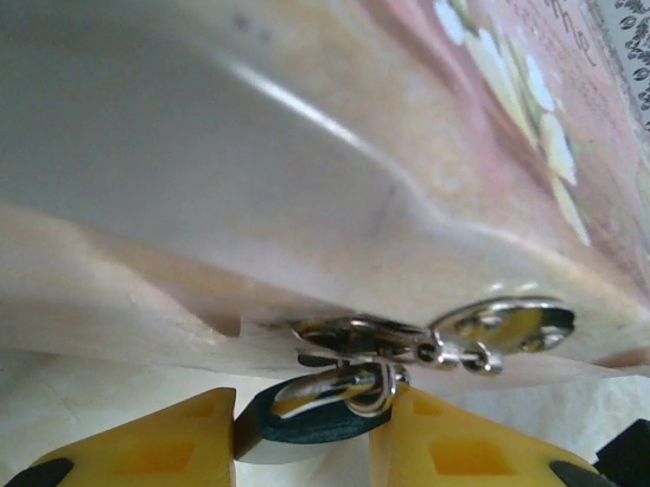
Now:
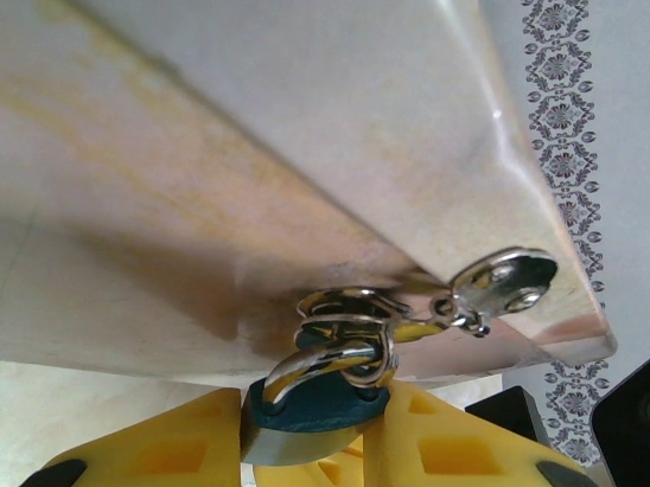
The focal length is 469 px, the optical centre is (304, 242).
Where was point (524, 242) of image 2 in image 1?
moved
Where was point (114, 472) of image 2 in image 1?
on the gripper
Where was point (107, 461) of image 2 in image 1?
on the gripper
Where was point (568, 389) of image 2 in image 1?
out of view
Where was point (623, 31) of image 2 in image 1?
out of view
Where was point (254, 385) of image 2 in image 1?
on the gripper
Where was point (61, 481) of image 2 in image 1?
on the gripper
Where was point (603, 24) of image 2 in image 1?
out of view
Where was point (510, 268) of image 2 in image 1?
moved
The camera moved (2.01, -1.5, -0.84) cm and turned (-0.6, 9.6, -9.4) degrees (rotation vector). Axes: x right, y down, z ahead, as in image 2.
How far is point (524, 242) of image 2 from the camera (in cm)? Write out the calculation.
In image 1: it moved, so can't triangulate
Depth ≈ 6.0 cm
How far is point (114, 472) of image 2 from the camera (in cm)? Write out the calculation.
In image 1: it moves with the camera, so can't triangulate
Depth ≈ 6.1 cm
